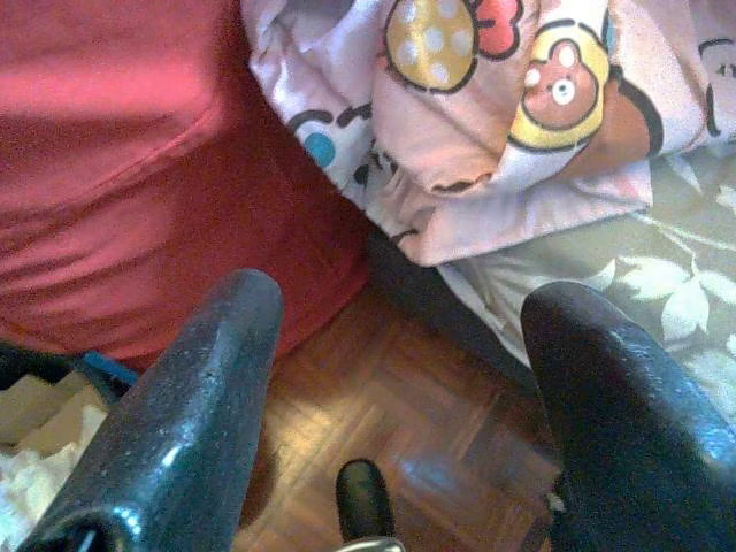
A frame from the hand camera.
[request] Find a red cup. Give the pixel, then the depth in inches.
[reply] Can't see any red cup
[request] Point to the wood floor.
[reply] (391,391)
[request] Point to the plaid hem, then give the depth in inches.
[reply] No plaid hem in this image
[request] Taking depth into account, what's the distance between pixel (83,185) and pixel (290,415) in inches? Leave out the unit.
[reply] 18.7
[request] Which has more distance from the camera: pixel (146,20) or pixel (593,413)?
[reply] pixel (146,20)
